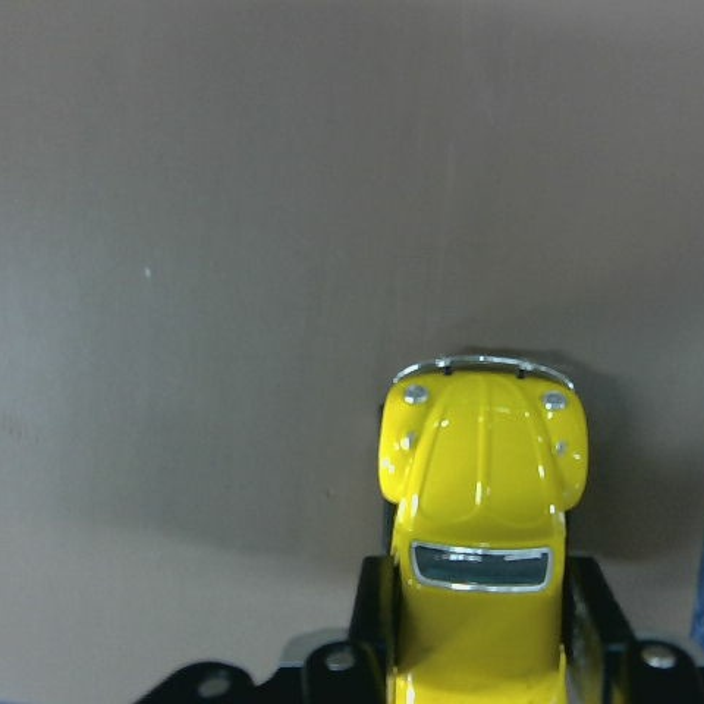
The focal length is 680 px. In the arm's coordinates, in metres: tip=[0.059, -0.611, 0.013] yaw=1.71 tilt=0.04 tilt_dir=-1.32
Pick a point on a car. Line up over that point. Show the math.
Car: at (484, 433)
Going straight down, the gripper lands at: (477, 598)
Error right in the image ≈ 0.002 m
Error up in the image ≈ 0.042 m
Image right, in the arm's axes = (cos(yaw), sin(yaw)) = (cos(1.71), sin(1.71)) = (-0.139, 0.990)
Image up, in the arm's axes = (-sin(yaw), cos(yaw)) = (-0.990, -0.139)
Move = error right × image right + error up × image up = 0.002 × (-0.139, 0.990) + 0.042 × (-0.990, -0.139) = (-0.042, -0.004) m
New position = tip + move = (0.059, -0.611) + (-0.042, -0.004) = (0.017, -0.615) m
Distance to move = √((-0.042)² + (-0.004)²) = 0.042 m
Lined up before moving (within 0.02 m)? 0.042 ≥ 0.02, so no
